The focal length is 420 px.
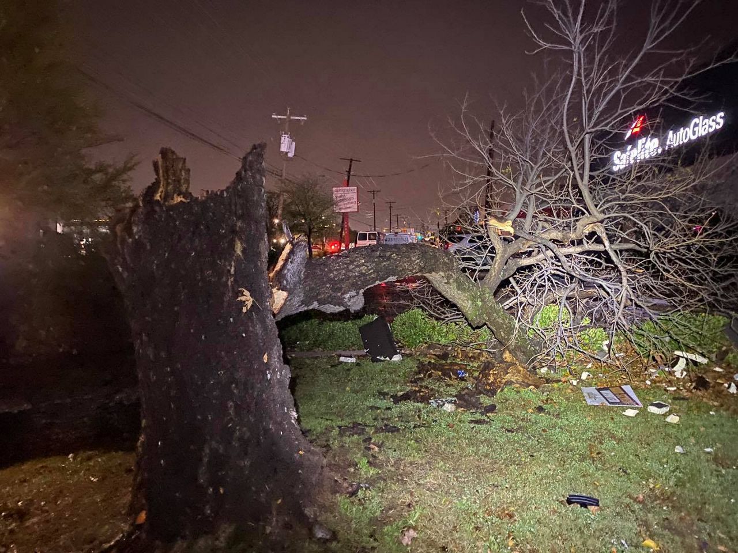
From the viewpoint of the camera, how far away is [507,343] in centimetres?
629

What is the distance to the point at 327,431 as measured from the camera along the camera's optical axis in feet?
15.3

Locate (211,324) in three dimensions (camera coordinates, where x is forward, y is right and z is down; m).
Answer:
(3.01, -1.11, 0.34)

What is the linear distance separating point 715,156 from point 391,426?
12.2 metres

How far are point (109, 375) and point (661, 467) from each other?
7.95 metres

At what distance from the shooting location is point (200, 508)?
295 centimetres

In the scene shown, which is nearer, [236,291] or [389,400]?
[236,291]

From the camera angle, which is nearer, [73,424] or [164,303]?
[164,303]

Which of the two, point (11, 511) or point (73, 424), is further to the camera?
point (73, 424)

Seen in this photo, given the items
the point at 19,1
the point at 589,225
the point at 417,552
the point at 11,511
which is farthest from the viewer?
the point at 19,1

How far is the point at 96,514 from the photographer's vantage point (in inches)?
136

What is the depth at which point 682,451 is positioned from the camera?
411 centimetres

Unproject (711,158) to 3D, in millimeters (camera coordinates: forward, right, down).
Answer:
(11594, 9363, -3221)

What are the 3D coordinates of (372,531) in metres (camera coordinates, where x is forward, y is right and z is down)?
(3.05, 0.02, 1.83)

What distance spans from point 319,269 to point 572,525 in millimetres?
3068

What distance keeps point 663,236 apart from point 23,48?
39.0 feet

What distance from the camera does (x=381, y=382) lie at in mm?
6371

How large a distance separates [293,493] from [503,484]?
1.75 m

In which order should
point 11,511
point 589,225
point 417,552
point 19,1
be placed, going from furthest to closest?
1. point 19,1
2. point 589,225
3. point 11,511
4. point 417,552

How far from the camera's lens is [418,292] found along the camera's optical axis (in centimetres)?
934

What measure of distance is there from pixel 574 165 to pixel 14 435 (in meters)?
7.93

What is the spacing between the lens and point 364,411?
5.31m

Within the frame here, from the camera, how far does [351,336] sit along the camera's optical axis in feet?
27.6
